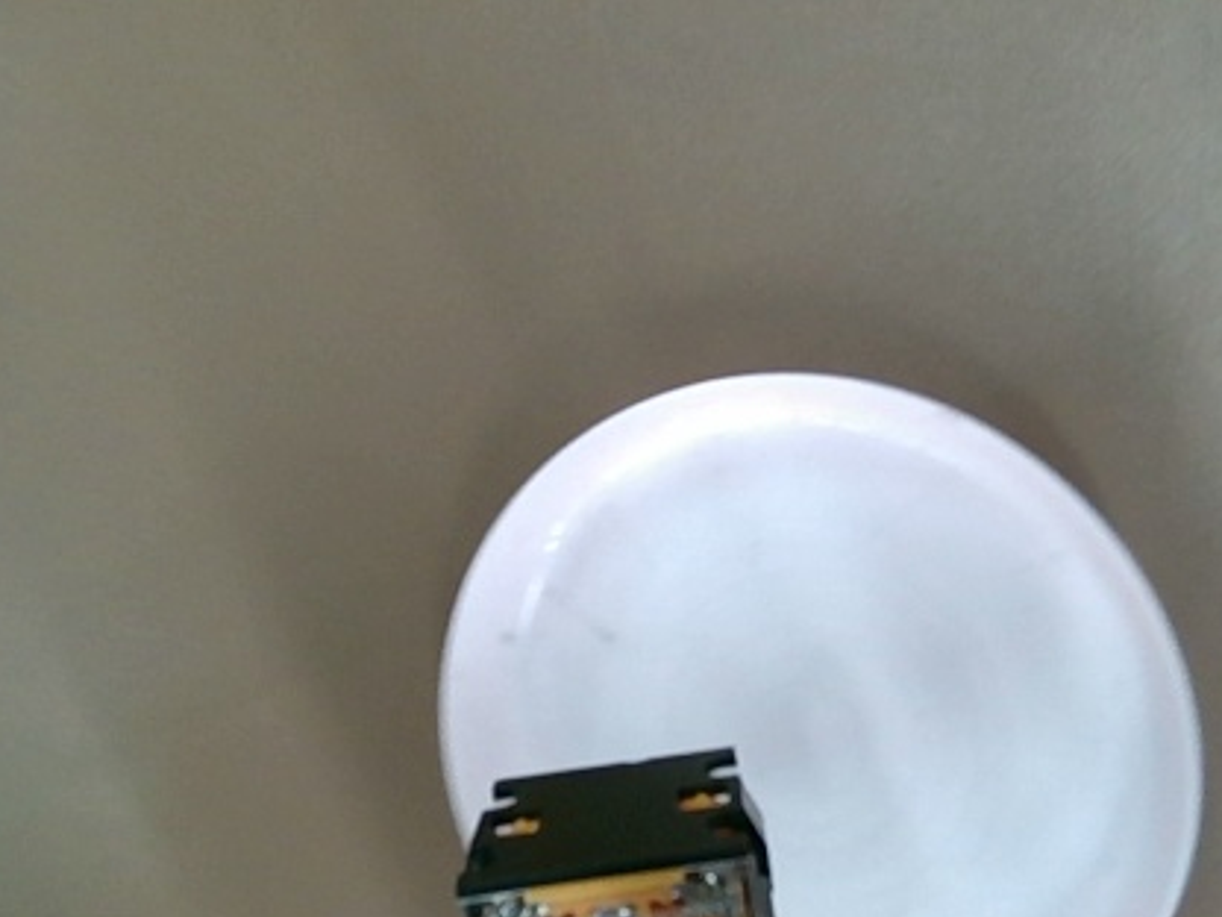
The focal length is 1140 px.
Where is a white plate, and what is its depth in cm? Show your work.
Pixel: (821, 574)
Endpoints: (506, 509), (1182, 887)
Span in the image = sqrt((1182 - 506)**2 + (887 - 509)**2) = 775 px
Real span ~ 18.1 cm
Distance from the camera = focal length * real span / span in the image = 1140 * 18.1 / 775 = 26.6 cm
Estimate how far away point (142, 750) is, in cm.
35.8
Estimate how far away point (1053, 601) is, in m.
0.254
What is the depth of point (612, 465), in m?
0.276
